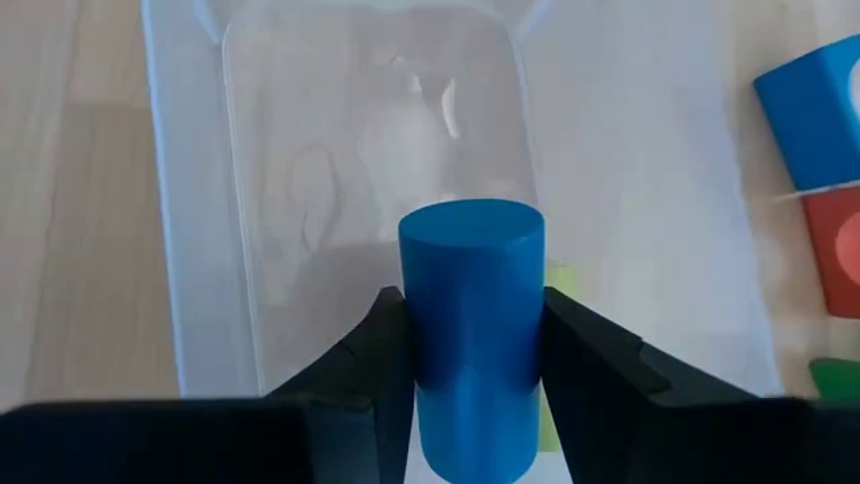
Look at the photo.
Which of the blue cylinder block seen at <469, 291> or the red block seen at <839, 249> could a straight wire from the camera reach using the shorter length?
The blue cylinder block.
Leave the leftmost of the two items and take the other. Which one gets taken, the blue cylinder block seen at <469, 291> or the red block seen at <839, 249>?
The red block.
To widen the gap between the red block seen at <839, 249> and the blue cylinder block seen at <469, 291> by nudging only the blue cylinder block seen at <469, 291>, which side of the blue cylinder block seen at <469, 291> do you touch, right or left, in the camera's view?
Right.
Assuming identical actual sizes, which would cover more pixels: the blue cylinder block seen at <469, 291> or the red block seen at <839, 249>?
The blue cylinder block.
